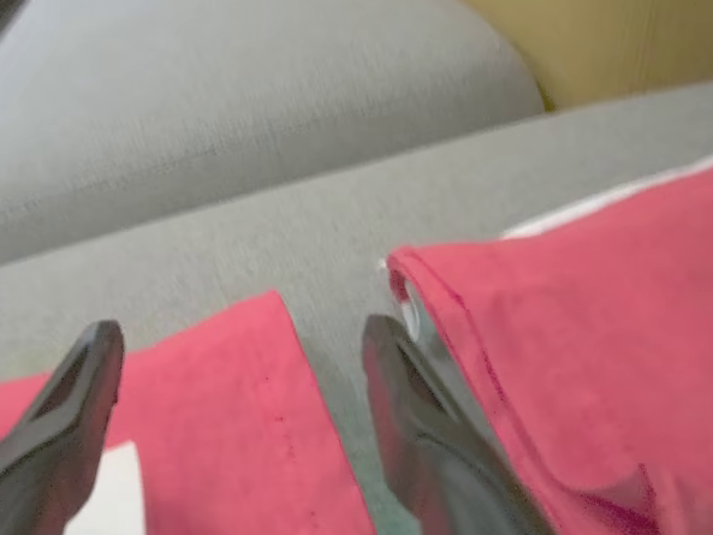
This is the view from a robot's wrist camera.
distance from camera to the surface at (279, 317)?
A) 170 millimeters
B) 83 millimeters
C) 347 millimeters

A

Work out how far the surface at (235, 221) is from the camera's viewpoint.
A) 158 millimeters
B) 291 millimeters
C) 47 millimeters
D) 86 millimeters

B

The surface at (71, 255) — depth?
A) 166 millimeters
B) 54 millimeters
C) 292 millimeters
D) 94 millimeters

C

